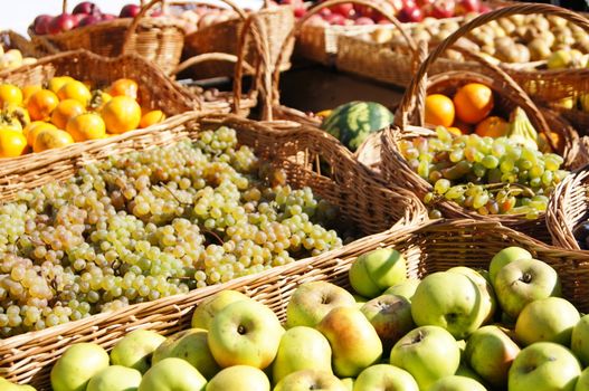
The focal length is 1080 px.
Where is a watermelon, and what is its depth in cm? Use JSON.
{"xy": [357, 122], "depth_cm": 207.0}
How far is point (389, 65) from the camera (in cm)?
251.3
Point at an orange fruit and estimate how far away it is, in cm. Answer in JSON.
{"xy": [473, 102], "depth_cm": 214.1}
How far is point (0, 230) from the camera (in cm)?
155.8
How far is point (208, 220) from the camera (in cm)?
160.7
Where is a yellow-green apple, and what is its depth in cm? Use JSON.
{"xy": [245, 335], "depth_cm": 122.4}
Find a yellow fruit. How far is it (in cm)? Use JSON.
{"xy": [51, 140], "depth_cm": 186.0}
